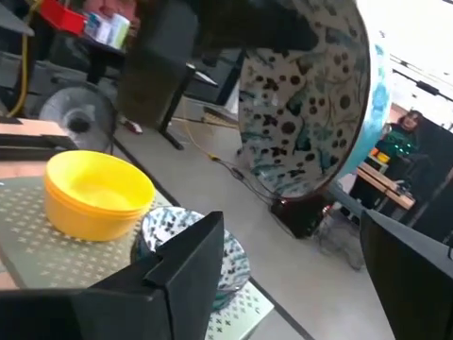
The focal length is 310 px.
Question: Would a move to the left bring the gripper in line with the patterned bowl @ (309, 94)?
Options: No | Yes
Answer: No

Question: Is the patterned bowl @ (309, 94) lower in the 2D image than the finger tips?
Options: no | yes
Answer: no

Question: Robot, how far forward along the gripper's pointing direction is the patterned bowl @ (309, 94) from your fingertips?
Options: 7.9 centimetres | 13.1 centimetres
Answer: 13.1 centimetres

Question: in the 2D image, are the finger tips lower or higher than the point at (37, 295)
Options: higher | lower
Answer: higher

